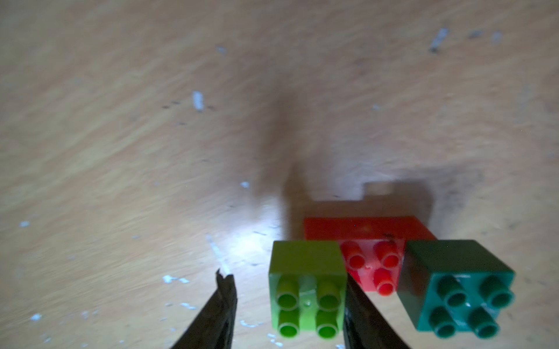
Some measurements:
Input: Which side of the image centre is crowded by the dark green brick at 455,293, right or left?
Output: right
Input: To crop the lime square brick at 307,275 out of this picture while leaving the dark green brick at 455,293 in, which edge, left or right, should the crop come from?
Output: left
